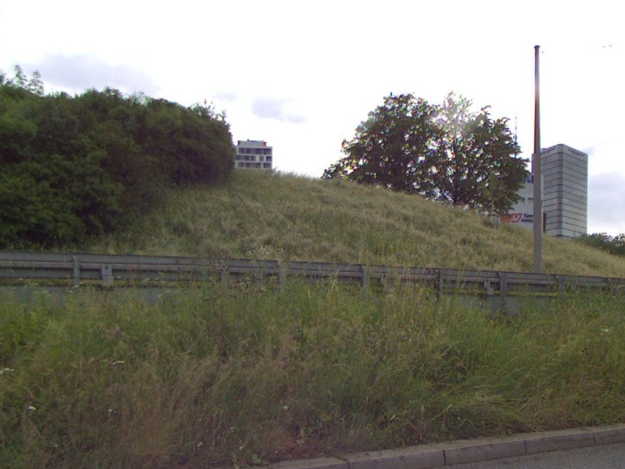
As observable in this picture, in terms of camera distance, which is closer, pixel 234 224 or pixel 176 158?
pixel 234 224

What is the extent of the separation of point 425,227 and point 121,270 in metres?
29.2

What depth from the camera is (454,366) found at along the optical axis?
24.7ft

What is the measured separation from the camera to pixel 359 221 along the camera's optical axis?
32.7 m

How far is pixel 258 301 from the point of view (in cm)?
743

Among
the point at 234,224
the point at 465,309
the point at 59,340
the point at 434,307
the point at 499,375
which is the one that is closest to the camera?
the point at 59,340

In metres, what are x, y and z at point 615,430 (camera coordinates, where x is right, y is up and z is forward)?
(3.24, -2.02, 6.98)

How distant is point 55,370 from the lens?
18.2 ft

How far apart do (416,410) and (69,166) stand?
20084 millimetres

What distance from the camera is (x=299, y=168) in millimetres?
42667

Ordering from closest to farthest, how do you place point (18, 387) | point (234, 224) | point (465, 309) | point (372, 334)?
point (18, 387) < point (372, 334) < point (465, 309) < point (234, 224)

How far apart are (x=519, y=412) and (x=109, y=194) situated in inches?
789

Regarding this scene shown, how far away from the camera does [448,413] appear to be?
6.55m

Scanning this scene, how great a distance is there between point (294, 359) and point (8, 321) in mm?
2782

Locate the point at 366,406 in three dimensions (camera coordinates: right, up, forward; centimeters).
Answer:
(53, -161, 637)

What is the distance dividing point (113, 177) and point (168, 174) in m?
6.95

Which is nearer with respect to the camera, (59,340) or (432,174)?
(59,340)

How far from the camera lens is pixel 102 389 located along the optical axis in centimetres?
547

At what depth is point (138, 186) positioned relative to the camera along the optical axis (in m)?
26.8

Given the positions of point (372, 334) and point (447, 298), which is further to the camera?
point (447, 298)

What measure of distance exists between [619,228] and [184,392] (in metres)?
78.7

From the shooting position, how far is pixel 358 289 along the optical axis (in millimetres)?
8242

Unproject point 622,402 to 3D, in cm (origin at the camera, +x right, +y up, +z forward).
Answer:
(358, -186, 757)
